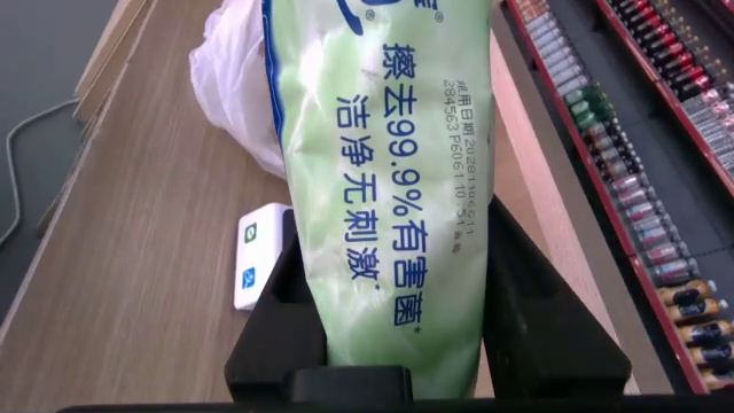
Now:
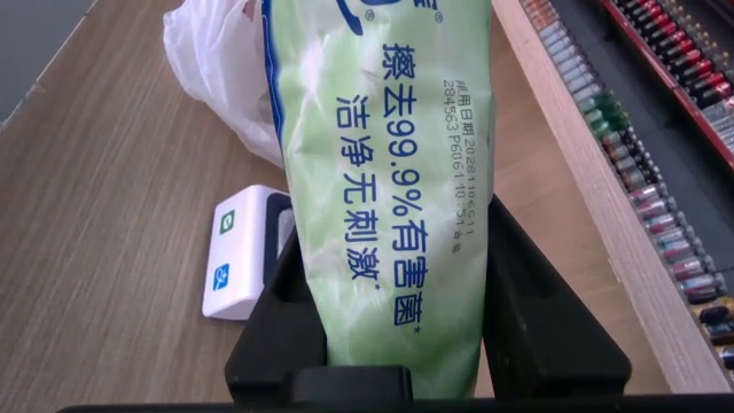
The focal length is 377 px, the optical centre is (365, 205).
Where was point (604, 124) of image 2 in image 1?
[591, 115]
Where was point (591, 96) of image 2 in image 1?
[578, 88]
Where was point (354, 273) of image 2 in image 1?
moved
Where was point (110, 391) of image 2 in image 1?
[174, 367]
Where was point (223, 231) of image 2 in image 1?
[247, 240]
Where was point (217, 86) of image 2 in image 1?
[238, 119]
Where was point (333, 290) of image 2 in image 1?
moved
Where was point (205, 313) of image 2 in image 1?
[237, 307]
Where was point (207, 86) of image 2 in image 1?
[228, 119]
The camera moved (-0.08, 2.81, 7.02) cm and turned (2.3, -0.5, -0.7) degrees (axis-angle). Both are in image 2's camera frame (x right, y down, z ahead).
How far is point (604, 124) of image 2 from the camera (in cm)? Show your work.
In image 1: (591, 115)
Lens distortion: small
Without the rotation = (591, 115) rotated by (-2.3, 0.5, 0.7) degrees = (595, 133)
Parallax in x = 595 - 604 = -9 px, too small to triangulate
Depth by eye ≈ 162.0 cm
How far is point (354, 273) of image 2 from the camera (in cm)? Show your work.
In image 1: it moved, so can't triangulate
Depth by eye ≈ 7.3 cm
